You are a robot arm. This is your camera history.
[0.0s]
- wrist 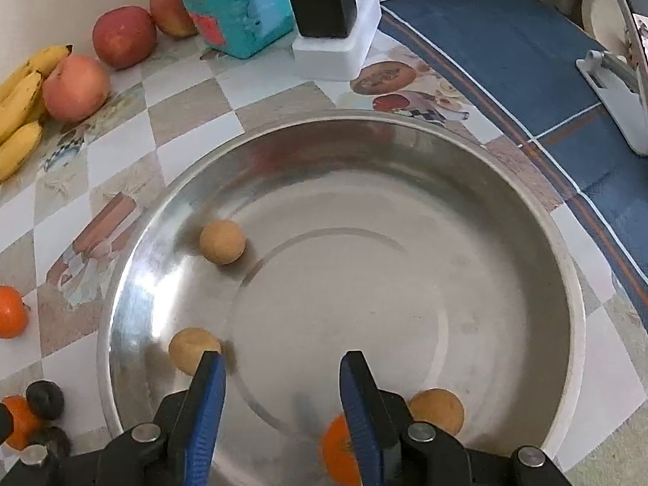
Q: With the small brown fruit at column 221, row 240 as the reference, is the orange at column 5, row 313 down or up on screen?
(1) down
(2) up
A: (1) down
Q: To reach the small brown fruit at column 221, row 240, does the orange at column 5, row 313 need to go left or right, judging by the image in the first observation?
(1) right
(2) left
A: (1) right
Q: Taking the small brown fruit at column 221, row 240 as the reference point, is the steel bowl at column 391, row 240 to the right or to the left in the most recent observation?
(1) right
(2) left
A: (1) right
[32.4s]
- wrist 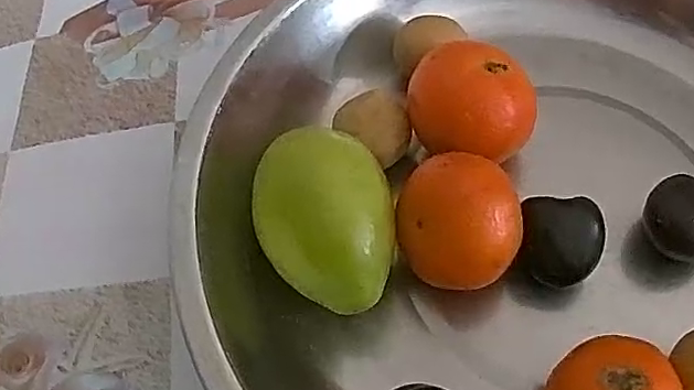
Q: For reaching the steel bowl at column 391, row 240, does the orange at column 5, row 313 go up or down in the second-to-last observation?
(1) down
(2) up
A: (2) up
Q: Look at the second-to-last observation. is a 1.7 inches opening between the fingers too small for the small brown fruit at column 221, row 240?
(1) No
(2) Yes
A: (1) No
